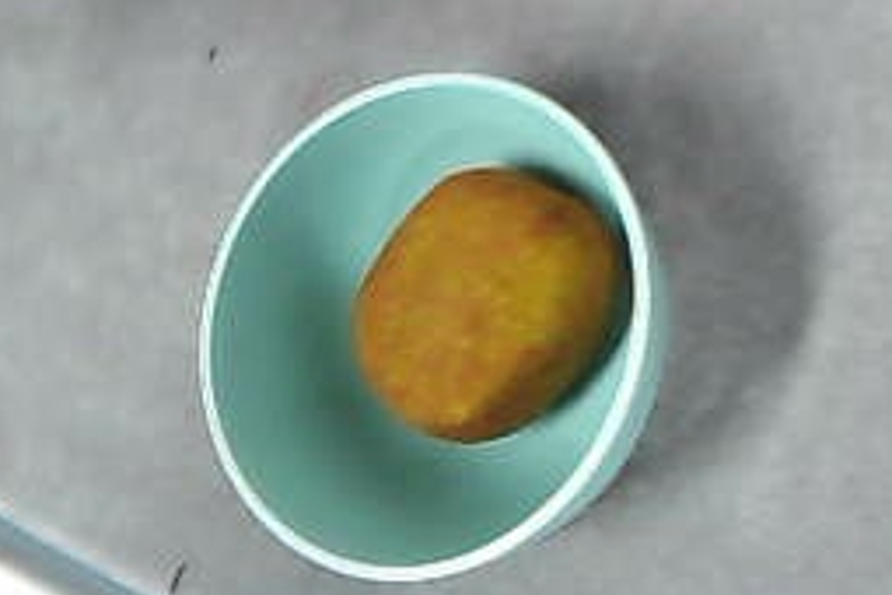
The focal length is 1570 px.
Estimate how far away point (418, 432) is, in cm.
41.2
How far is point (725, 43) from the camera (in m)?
0.416
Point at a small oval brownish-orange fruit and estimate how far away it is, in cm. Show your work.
Location: (487, 295)
Edge pixels: (409, 423), (564, 190)
Size in the image = sqrt((564 - 409)^2 + (423 - 190)^2) = 280 px
True size ≈ 6.8 cm
Depth = focal length * true size / size in the image = 1570 * 6.8 / 280 = 38.1 cm
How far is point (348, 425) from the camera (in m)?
0.406
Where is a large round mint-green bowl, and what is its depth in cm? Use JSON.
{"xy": [379, 502], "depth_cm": 38.5}
